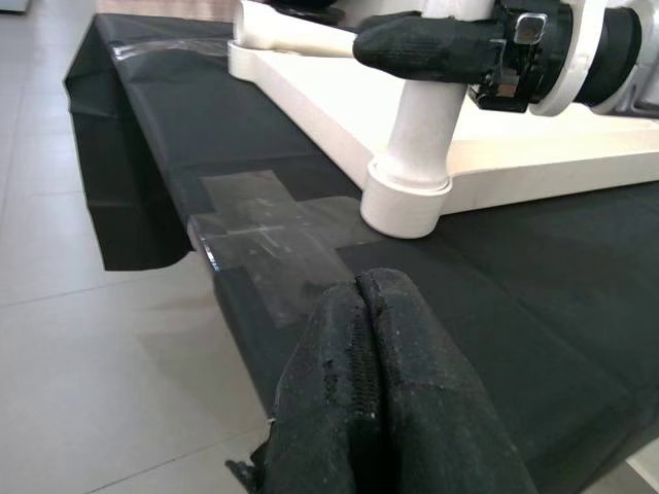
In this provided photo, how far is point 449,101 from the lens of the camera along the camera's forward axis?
0.727ft

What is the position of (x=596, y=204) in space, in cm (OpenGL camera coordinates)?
(22.8, 4.1, -36.8)

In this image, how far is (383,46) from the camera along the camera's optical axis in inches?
7.85

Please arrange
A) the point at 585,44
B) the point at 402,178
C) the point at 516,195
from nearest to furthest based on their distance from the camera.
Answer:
1. the point at 585,44
2. the point at 402,178
3. the point at 516,195

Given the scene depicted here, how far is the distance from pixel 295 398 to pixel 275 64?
416mm

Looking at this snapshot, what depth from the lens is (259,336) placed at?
0.641 ft

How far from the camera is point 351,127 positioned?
323mm

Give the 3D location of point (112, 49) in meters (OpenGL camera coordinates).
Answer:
(-0.276, 0.247, -0.511)

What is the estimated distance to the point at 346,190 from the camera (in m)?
0.313

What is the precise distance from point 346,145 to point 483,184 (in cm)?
10.4

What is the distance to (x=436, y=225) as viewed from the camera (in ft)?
0.967

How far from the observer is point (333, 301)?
8.0 cm

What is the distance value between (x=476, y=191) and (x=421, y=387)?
10.16 inches

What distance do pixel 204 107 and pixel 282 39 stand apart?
132mm

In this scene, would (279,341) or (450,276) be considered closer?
(279,341)

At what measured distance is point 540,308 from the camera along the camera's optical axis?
242 mm

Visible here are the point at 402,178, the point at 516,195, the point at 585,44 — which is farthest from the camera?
the point at 516,195

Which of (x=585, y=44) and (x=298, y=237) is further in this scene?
(x=298, y=237)

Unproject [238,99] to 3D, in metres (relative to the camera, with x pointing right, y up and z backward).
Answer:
(-0.102, 0.156, -0.432)

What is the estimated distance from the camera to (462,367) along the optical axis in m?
0.066

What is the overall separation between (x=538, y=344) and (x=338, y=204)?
0.153m
